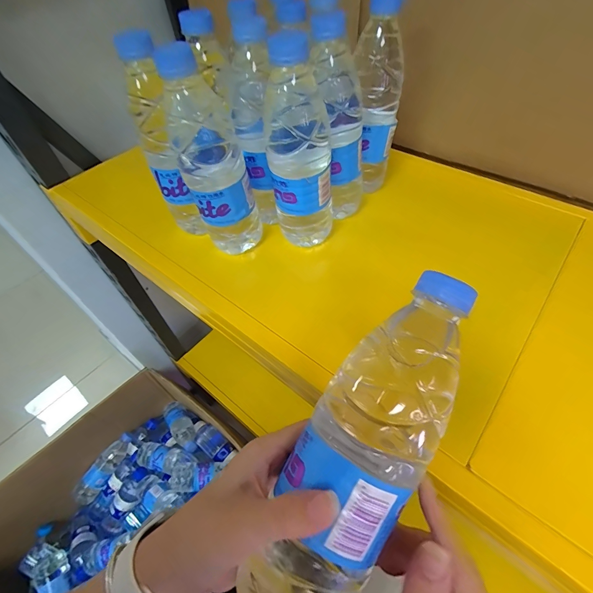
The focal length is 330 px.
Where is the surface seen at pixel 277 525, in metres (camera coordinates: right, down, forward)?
(-0.009, 0.110, 0.158)

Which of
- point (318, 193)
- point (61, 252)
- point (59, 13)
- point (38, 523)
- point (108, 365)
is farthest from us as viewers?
point (108, 365)

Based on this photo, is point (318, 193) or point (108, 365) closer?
point (318, 193)

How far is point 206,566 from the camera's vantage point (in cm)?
17.2

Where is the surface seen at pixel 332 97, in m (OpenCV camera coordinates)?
(0.036, -0.201, 0.333)

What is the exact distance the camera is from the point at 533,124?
17.12 inches

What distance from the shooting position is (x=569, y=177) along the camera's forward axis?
1.419 feet

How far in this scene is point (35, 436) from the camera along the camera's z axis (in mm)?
1277

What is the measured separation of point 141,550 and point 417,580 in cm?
15.4

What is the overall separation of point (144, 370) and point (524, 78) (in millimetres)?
987

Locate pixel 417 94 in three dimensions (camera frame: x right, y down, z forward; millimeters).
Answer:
(175, -292, 477)

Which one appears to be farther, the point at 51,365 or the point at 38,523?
the point at 51,365

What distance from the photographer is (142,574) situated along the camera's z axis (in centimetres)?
18.5

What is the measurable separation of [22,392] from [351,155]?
5.780 feet

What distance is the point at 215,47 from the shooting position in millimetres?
348

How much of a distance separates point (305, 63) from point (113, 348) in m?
1.482

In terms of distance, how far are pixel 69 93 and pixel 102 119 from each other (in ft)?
0.792

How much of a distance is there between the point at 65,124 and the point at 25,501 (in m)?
0.931

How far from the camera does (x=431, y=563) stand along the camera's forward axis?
15.1 cm

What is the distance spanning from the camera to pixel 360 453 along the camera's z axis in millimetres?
172

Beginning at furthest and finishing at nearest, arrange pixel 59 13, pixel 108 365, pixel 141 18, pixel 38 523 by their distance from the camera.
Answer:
pixel 108 365 → pixel 38 523 → pixel 141 18 → pixel 59 13

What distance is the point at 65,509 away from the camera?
0.910m
